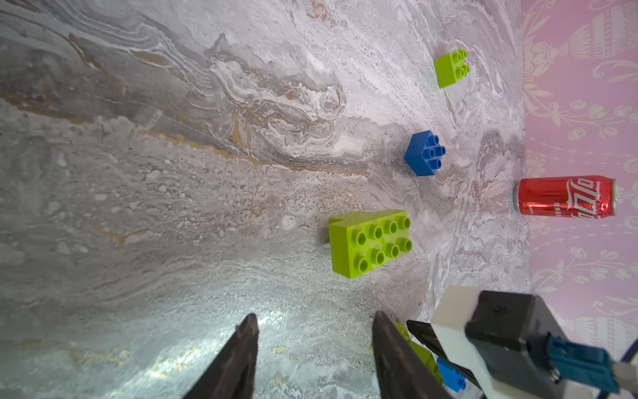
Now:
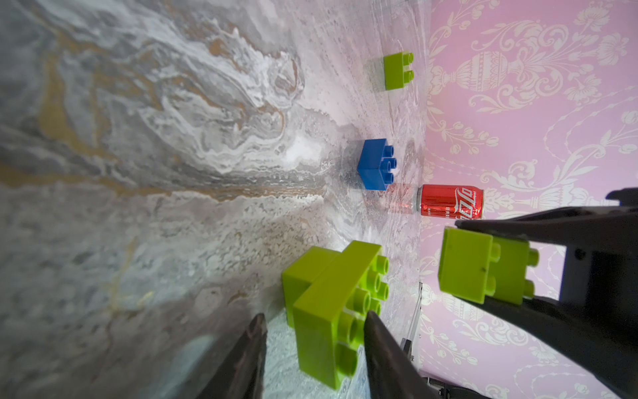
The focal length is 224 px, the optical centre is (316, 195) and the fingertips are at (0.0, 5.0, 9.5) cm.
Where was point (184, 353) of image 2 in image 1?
[277, 243]
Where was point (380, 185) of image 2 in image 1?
[428, 170]
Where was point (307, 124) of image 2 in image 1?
[349, 127]
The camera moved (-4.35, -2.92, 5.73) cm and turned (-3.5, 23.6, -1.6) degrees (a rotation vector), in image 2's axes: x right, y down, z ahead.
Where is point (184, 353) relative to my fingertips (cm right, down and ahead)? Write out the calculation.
In image 1: (277, 243)
Lens distortion: small
Corrected for the turn = (277, 243) rotated by (3.5, -23.6, 1.6) degrees = (168, 233)
Shift in y = 233 - 353 = -120 px
Pixels from centre = 233 - 195 = 38 px
Depth = (focal length · move down - pixels from centre · move ahead) / shift = (224 · (-2.92) - 38 · 5.73) / (-120) = (-654.08 - 217.74) / (-120) = -871.82 / (-120) = 7.3 cm
Right of the camera ≈ -4.3 cm
Down from the camera ≈ 4.8 cm
Offset = (right, down, depth) - fingertips = (-4.3, 4.8, 7.3) - (0.0, 5.0, 9.5) = (-4.3, -0.2, -2.2) cm
Between the fingers? maybe
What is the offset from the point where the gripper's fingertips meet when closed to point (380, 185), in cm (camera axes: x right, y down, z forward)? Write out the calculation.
In image 1: (428, 170)
Lens distortion: small
Corrected for the turn = (428, 170) rotated by (3.5, -23.6, 1.6) degrees = (329, 161)
Shift in x = 329 - 380 = -51 px
Pixels from centre = 329 - 316 = 13 px
Depth = (focal length · move right - pixels from centre · move ahead) / shift = (224 · (-4.35) - 13 · 5.73) / (-51) = (-974.4 - 74.49) / (-51) = -1048.89 / (-51) = 20.6 cm
Right of the camera = (x - centre x) · depth / focal length = (380 - 316) · 20.6 / 224 = 5.9 cm
Down from the camera = (y - centre y) · depth / focal length = (185 - 195) · 20.6 / 224 = -0.9 cm
Offset = (right, down, depth) - fingertips = (5.9, -0.9, 20.6) - (0.0, 5.0, 9.5) = (5.9, -5.9, 11.1) cm
Between the fingers? no
